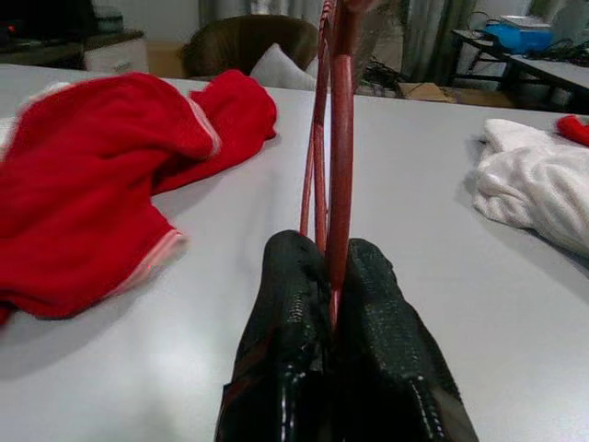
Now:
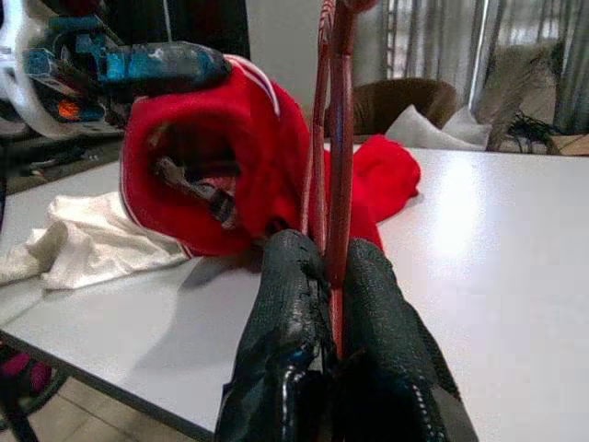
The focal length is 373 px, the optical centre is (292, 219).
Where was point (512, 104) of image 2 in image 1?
[366, 50]
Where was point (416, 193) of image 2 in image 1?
[273, 134]
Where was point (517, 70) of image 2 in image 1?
[372, 15]
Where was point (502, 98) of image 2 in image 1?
[358, 43]
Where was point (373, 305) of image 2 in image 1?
on the gripper
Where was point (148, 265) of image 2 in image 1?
out of view
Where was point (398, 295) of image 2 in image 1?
on the gripper
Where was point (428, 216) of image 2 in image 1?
[285, 158]
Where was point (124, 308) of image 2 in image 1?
out of view
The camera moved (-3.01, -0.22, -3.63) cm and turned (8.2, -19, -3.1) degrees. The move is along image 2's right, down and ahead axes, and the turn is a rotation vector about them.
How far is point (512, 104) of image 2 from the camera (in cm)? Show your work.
Match in image 1: (366, 50)
Lens distortion: small
With the camera's turn undone = (366, 50) rotated by (-8.2, 19, 3.1) degrees = (510, 101)
Parallax in y = 101 − 104 = -3 px, too small to triangulate
Estimated depth ≈ 125.0 cm
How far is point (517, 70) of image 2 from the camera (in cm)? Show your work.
Match in image 1: (372, 15)
Lens distortion: small
With the camera's turn undone = (372, 15) rotated by (-8.2, 19, 3.1) degrees = (517, 66)
Parallax in y = 66 − 70 = -4 px, too small to triangulate
Estimated depth ≈ 124.5 cm
